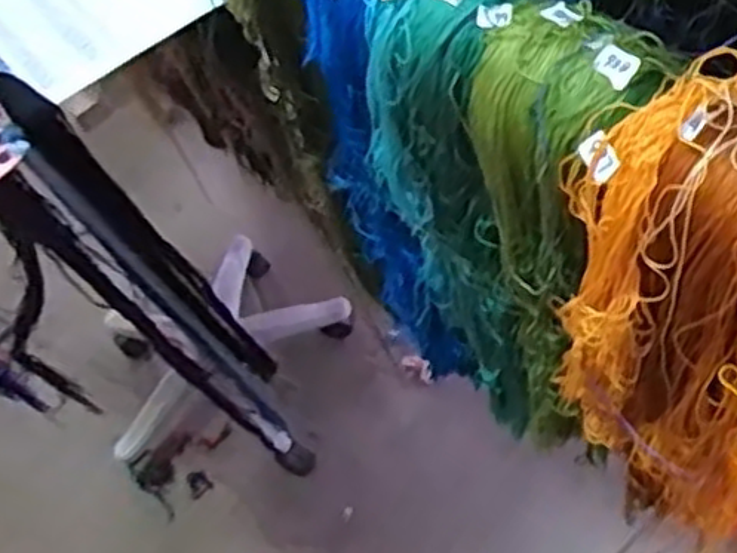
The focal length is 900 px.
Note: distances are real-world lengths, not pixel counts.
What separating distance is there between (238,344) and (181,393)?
1.784 ft

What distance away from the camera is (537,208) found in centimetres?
53.4

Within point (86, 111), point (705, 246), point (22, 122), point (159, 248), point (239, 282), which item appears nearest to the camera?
point (705, 246)

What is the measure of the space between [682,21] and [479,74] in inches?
6.51

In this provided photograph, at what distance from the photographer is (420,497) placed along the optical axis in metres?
1.42

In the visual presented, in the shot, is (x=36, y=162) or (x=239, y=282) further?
(x=239, y=282)

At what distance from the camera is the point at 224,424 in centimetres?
156.4

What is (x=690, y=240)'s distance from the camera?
441mm

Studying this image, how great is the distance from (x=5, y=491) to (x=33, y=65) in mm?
1170

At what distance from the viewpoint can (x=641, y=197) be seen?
1.473 feet

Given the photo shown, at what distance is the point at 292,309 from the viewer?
1540mm

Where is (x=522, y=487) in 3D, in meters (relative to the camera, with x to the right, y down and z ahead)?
(0.226, 0.302, 1.299)

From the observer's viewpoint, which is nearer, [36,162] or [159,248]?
[36,162]

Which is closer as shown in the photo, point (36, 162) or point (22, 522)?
point (36, 162)

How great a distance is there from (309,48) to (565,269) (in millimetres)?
229

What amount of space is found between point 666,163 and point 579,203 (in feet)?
0.21

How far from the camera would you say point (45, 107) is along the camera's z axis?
0.69m

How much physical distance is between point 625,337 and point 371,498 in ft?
3.19

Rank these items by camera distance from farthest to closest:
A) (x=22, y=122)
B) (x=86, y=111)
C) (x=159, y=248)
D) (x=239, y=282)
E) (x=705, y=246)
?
(x=86, y=111), (x=239, y=282), (x=159, y=248), (x=22, y=122), (x=705, y=246)

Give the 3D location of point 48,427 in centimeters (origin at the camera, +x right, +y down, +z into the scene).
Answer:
(-51.7, 24.7, 169.5)

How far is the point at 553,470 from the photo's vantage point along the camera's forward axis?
122.9 cm

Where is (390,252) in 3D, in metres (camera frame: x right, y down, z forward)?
(0.024, -0.023, 0.842)

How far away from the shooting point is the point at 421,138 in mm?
600
